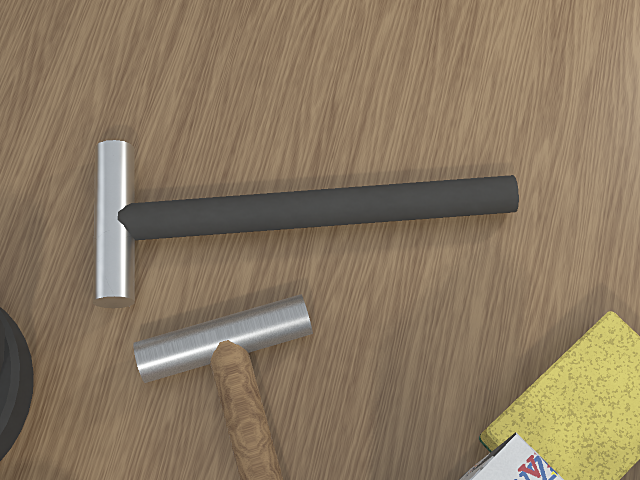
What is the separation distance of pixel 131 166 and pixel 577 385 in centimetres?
32.1

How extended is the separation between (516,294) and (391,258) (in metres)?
0.085

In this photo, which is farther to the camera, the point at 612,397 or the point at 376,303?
the point at 376,303

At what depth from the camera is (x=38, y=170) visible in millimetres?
639

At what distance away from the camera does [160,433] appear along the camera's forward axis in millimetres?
575

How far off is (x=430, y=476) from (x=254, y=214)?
0.200 m

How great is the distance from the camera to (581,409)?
54.1 cm

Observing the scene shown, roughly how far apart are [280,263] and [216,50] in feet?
0.565

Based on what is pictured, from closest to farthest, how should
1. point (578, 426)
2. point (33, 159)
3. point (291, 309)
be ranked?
point (578, 426) < point (291, 309) < point (33, 159)

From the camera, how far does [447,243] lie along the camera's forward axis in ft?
2.017

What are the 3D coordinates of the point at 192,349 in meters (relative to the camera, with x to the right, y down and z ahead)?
(-0.079, 0.068, 0.567)

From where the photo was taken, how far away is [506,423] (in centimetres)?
53.9

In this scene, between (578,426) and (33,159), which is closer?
(578,426)

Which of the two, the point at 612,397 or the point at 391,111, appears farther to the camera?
the point at 391,111

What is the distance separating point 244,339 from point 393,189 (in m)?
0.139

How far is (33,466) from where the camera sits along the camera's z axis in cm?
56.9

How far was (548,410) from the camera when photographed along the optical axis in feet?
1.775

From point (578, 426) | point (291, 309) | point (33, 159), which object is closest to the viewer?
point (578, 426)

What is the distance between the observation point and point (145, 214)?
1.964ft

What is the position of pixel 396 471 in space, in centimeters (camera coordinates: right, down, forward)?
(4.7, 14.3, 56.4)

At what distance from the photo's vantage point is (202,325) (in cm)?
57.5

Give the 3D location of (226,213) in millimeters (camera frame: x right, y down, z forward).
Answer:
(-61, -17, 598)

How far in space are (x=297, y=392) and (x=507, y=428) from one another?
0.133 meters
